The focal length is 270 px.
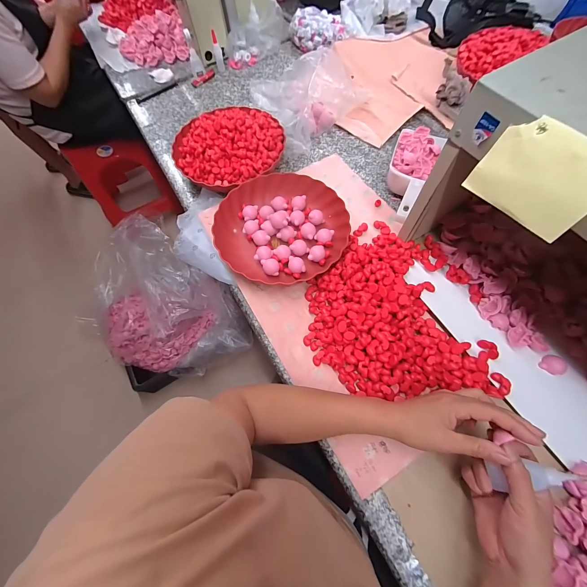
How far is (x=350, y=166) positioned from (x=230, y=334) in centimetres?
71.9

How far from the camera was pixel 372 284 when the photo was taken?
421 mm

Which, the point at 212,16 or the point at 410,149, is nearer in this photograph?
the point at 410,149

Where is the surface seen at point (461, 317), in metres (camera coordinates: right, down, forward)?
(0.271, 0.038, 0.427)

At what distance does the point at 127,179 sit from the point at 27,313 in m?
0.942

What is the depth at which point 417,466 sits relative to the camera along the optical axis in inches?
14.14

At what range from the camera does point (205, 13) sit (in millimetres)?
686

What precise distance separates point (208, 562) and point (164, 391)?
1053mm

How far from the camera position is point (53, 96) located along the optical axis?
81.4 cm

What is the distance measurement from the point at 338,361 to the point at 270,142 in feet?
1.519

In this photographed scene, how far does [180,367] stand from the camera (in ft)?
3.305

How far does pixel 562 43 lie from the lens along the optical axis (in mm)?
275

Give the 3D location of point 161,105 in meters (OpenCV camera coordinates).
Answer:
(-0.355, -0.507, 0.715)

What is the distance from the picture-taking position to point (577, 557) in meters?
0.300

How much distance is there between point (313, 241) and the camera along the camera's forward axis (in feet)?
1.668

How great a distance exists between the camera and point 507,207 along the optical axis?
265 millimetres

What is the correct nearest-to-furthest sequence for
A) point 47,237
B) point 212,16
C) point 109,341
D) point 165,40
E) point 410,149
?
1. point 410,149
2. point 212,16
3. point 165,40
4. point 109,341
5. point 47,237

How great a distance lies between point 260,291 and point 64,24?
3.468 ft

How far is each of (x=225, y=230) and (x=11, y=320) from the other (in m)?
1.750

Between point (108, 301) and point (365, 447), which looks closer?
point (365, 447)

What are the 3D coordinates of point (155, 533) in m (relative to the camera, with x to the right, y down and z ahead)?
(-0.078, 0.134, 0.149)

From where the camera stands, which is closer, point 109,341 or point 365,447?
point 365,447

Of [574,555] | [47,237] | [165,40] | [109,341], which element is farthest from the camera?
[47,237]
